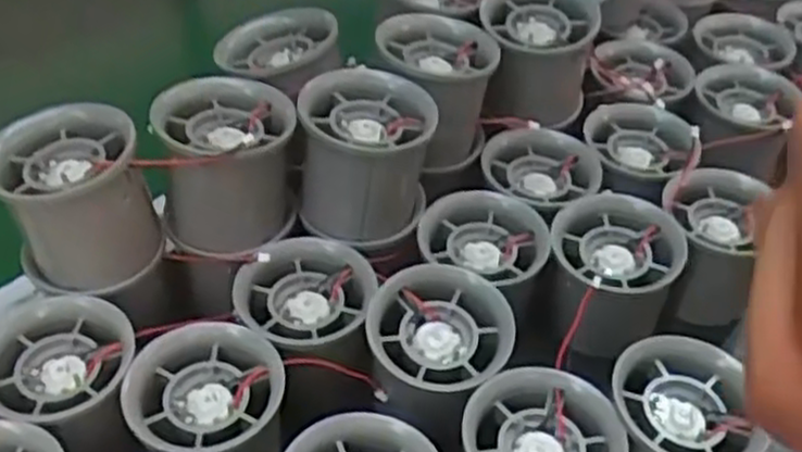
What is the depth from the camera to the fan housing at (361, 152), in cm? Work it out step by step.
Edge pixels: (362, 66), (362, 242)
Real size parallel to the image plane ~ 7.5 cm
Size in the image = 242 - 66 = 176 px
Focal length ~ 850 px
Distance = focal length * real size / size in the image = 850 * 7.5 / 176 = 36.2 cm
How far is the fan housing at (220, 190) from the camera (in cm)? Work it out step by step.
Edge pixels: (220, 76), (220, 253)
Real size parallel to the image plane ~ 7.4 cm
Size in the image = 253 - 76 = 177 px
Distance = focal length * real size / size in the image = 850 * 7.4 / 177 = 35.5 cm
